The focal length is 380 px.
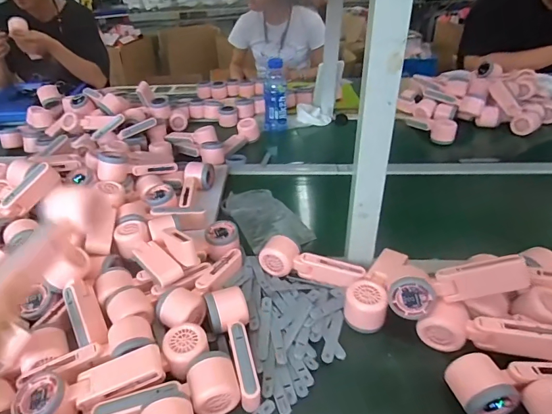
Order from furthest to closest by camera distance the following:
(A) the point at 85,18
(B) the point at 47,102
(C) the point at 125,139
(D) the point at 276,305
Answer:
1. (A) the point at 85,18
2. (B) the point at 47,102
3. (C) the point at 125,139
4. (D) the point at 276,305

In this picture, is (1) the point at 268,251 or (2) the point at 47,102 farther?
(2) the point at 47,102

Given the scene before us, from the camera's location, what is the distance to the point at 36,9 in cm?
132.7

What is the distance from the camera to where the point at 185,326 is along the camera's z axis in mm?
502

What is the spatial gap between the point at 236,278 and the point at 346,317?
180 mm

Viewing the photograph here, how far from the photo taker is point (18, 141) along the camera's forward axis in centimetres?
101.8

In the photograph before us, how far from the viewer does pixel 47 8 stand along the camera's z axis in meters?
1.365

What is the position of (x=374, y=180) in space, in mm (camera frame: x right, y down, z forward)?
(136, -38, 553)

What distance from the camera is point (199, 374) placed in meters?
0.458

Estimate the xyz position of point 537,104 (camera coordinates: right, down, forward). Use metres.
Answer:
(0.747, -0.297, 1.167)

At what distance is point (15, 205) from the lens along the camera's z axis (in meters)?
0.606

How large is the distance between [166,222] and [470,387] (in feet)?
1.601

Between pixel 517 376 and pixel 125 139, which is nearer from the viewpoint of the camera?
pixel 517 376

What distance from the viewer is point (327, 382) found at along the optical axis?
1.624 feet

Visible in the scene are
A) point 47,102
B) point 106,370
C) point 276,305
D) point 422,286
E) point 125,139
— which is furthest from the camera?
point 47,102

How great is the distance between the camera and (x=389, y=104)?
1.616 feet

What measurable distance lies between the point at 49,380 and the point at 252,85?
1154mm

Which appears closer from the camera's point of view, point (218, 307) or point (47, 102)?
point (218, 307)

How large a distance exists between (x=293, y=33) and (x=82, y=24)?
867 mm

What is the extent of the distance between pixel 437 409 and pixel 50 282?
0.539m

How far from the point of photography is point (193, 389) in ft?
1.455

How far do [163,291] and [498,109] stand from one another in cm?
105.4

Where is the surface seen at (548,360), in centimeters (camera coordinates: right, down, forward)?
(31.9, 18.1, 48.7)
